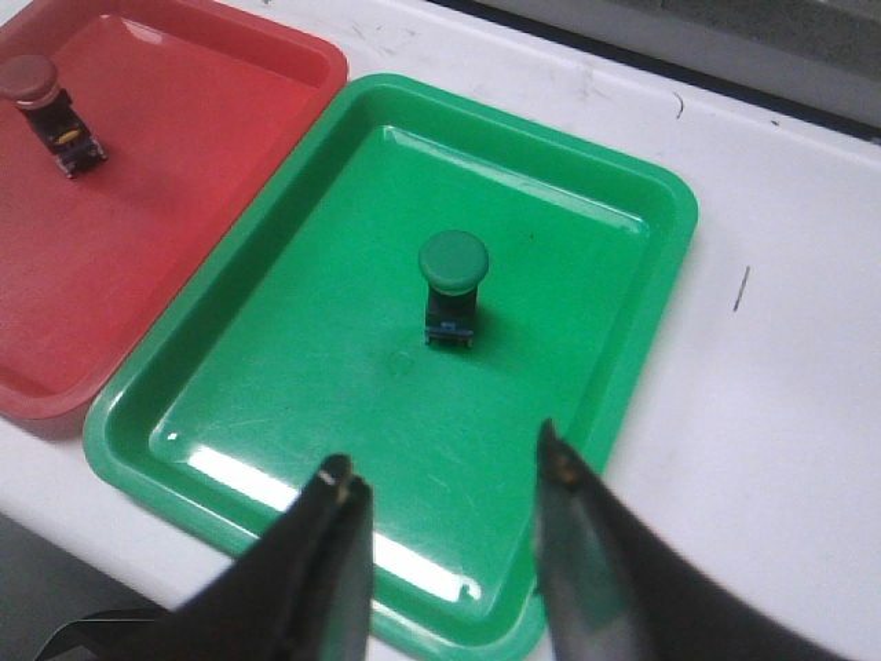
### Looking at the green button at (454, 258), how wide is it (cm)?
I'd say 3.6 centimeters.

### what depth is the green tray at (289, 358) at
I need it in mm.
It's roughly 410 millimeters from the lens.

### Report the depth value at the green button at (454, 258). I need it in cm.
Around 35.8 centimeters.

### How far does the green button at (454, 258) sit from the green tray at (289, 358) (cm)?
Estimated: 12.5 centimeters.

